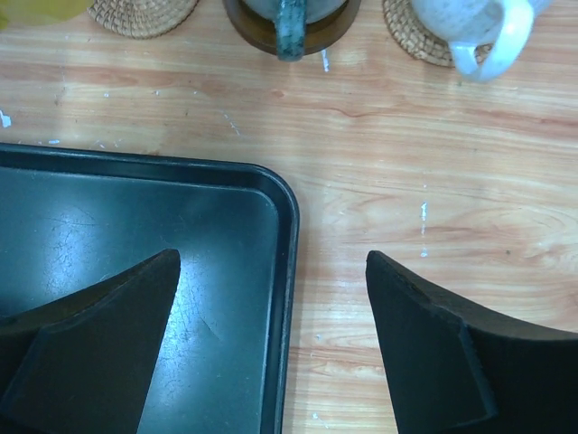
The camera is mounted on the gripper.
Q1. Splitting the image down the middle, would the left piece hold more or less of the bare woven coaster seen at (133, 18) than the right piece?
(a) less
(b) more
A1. (b)

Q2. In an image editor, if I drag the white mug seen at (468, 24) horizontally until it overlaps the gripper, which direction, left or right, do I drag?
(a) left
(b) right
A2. (a)

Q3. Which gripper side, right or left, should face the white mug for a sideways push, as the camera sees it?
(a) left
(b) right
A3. (b)

